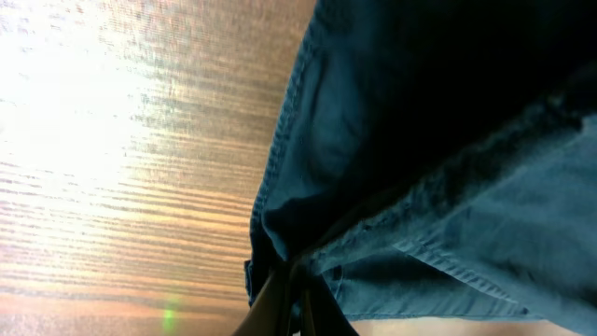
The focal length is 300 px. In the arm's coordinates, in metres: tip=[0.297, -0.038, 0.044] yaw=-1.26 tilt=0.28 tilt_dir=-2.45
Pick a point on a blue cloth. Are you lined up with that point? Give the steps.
Blue cloth: at (430, 177)
Going straight down, the gripper lands at: (287, 184)
Offset right in the image ≈ 0.058 m
Offset up in the image ≈ 0.005 m
Image right, in the arm's axes = (cos(yaw), sin(yaw)) = (cos(-1.26), sin(-1.26)) = (0.306, -0.952)
Image up, in the arm's axes = (-sin(yaw), cos(yaw)) = (0.952, 0.306)
Move = offset right × image right + offset up × image up = 0.058 × (0.306, -0.952) + 0.005 × (0.952, 0.306) = (0.023, -0.054) m
Goal = tip + move = (0.297, -0.038) + (0.023, -0.054) = (0.320, -0.092) m
Length of the move = √(0.023² + (-0.054)²) = 0.059 m
Lined up (within 0.02 m)? 0.059 ≥ 0.02, so no
